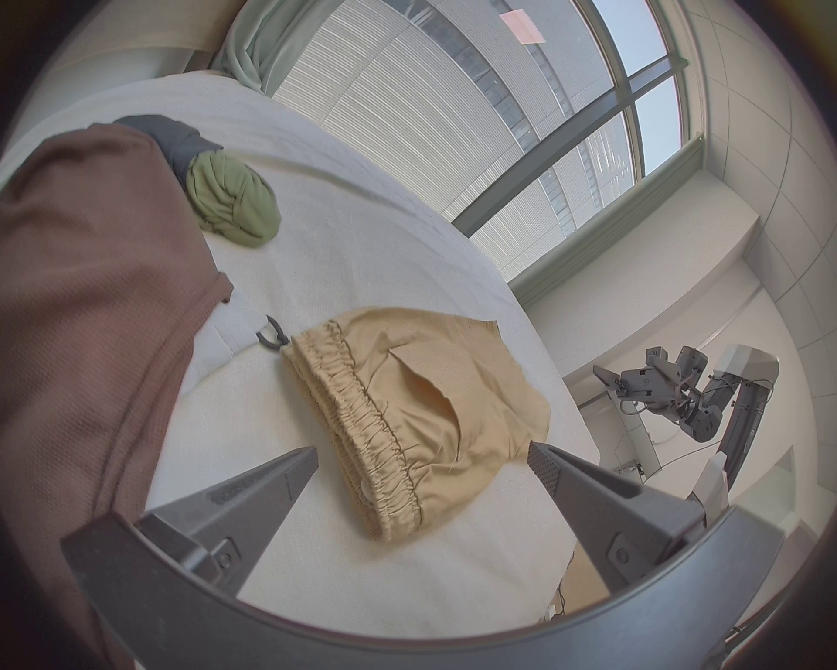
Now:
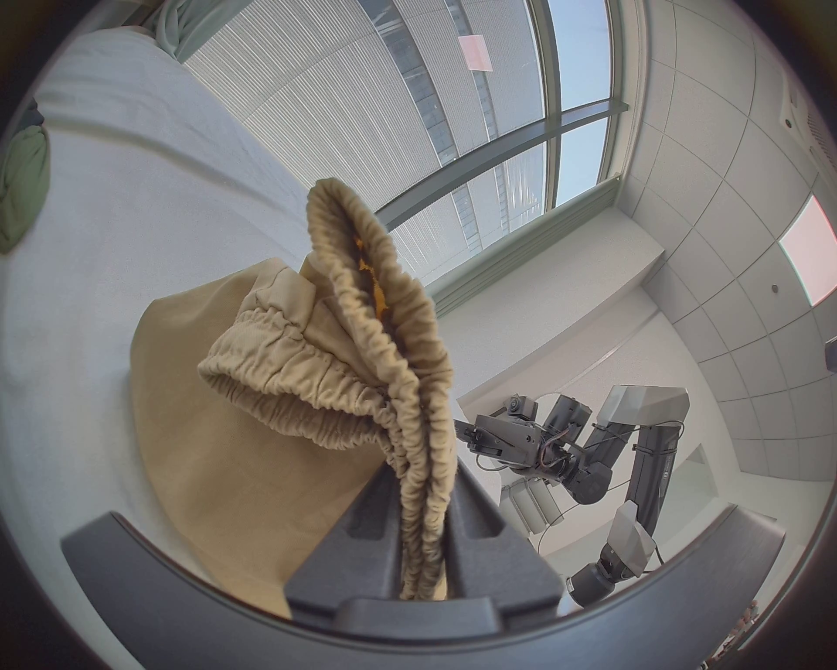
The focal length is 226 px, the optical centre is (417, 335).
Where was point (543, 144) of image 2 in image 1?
[620, 114]
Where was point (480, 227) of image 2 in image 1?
[573, 205]
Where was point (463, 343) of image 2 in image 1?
[565, 324]
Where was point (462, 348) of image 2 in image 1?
[564, 329]
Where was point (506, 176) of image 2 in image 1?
[591, 150]
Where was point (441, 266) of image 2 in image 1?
[539, 248]
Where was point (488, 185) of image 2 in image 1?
[573, 161]
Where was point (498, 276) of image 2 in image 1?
[597, 253]
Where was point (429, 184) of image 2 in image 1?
[519, 170]
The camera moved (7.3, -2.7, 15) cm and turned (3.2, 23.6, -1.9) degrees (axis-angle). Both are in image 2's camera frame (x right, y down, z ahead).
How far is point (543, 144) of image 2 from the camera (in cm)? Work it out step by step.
Same point in image 1: (620, 114)
Lens distortion: too large to triangulate
Depth by eye ≈ 125.4 cm
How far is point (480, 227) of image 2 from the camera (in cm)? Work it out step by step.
Same point in image 1: (573, 205)
Lens distortion: too large to triangulate
Depth by eye ≈ 170.7 cm
